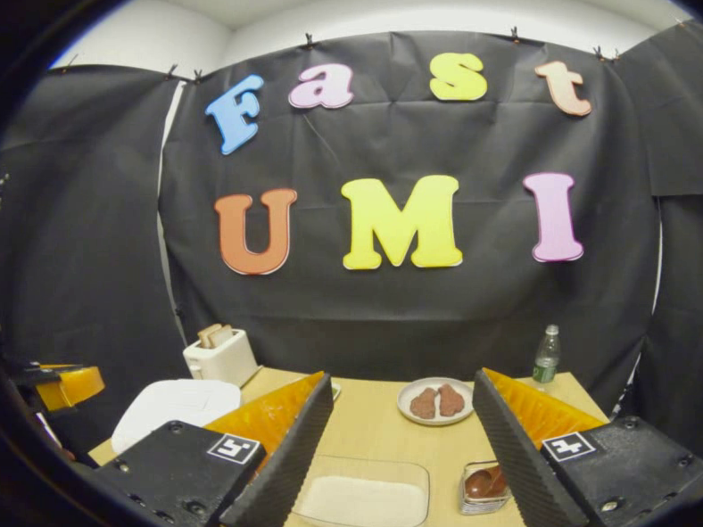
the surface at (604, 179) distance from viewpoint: 24.3 in
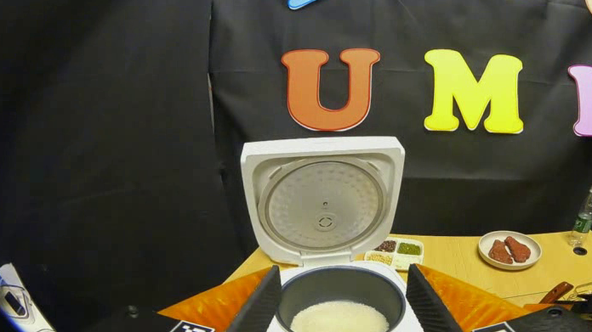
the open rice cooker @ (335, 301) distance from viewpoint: 17.6 in
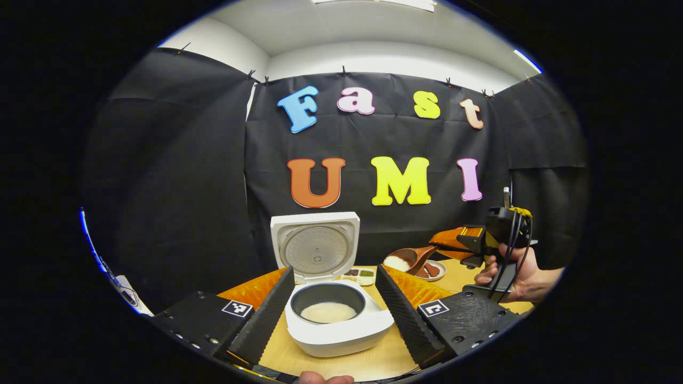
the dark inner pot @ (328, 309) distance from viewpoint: 16.1 in
